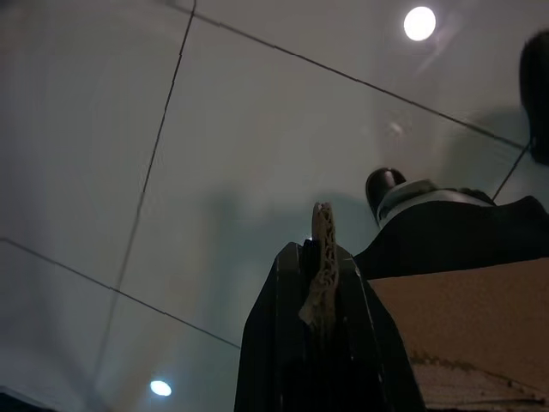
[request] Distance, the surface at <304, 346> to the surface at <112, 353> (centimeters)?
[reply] 98.5 centimeters or so.
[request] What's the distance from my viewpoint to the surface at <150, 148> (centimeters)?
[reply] About 71.1 centimeters.
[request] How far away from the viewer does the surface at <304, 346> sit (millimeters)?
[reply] It's roughly 66 millimeters from the lens.
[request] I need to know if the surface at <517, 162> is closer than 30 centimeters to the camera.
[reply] No
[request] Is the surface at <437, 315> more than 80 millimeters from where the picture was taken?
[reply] Yes
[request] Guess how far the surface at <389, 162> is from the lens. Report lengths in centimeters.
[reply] 61.5 centimeters from the camera.
